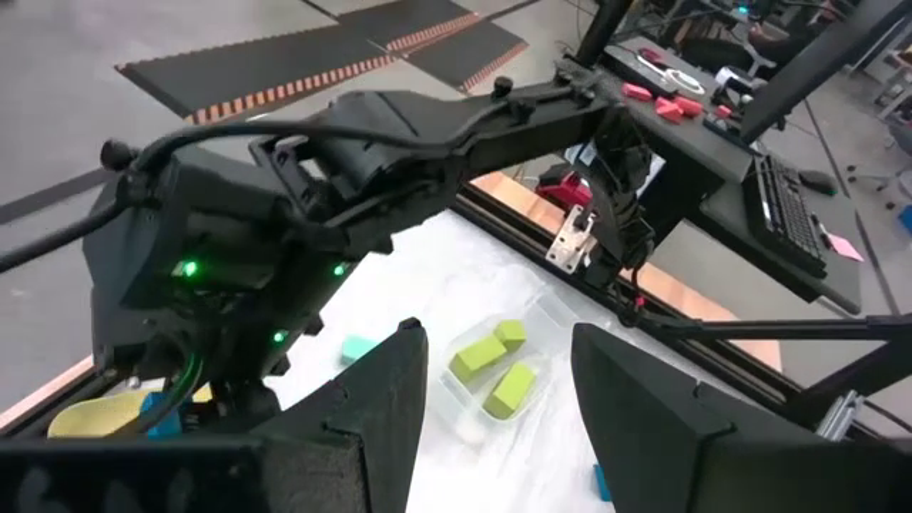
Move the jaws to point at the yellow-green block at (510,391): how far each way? right by 4.6 centimeters and down by 26.0 centimeters
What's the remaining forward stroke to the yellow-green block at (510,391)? 34.2 centimeters
